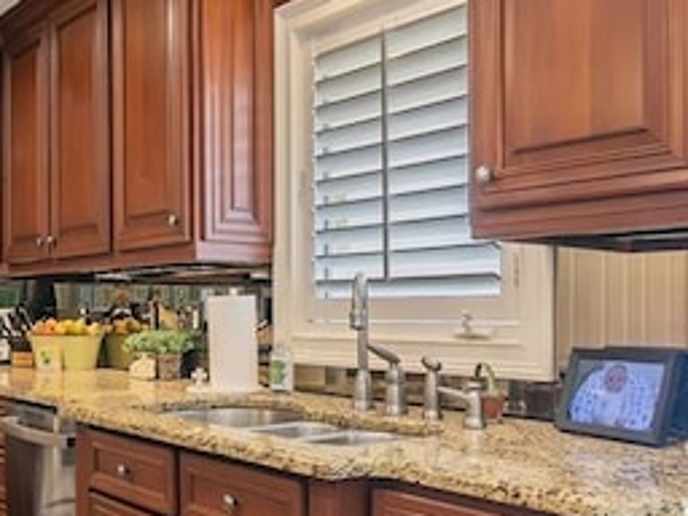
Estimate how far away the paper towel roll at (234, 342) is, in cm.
279.9
